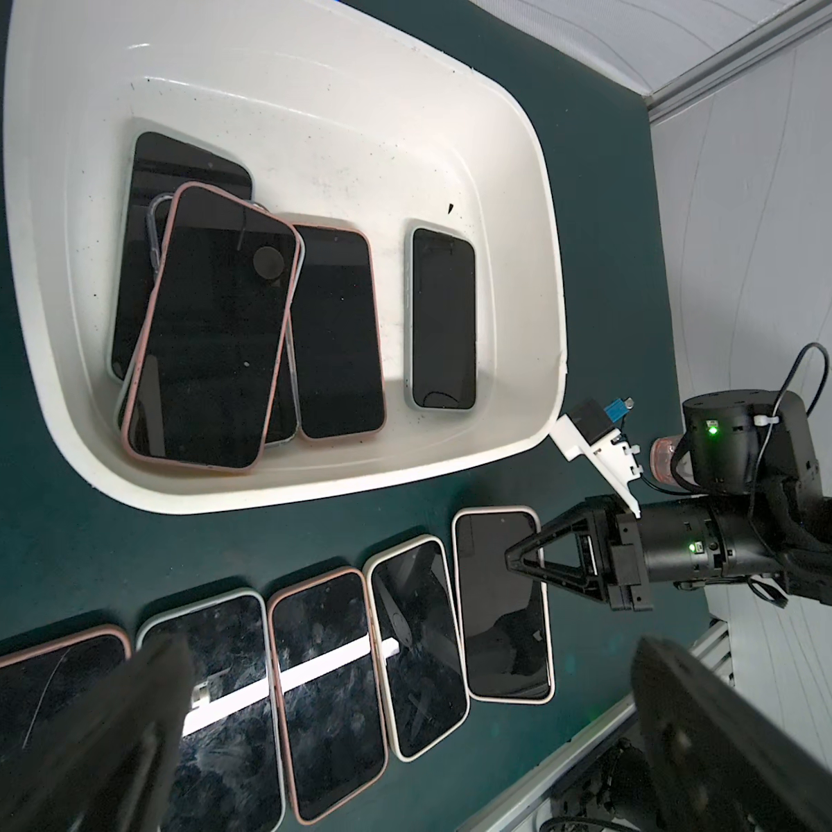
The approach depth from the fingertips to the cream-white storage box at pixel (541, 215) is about 14.1 in.
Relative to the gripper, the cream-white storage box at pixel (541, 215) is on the right.
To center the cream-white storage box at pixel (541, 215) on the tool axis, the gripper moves 4.2 in to the right and 1.7 in up.
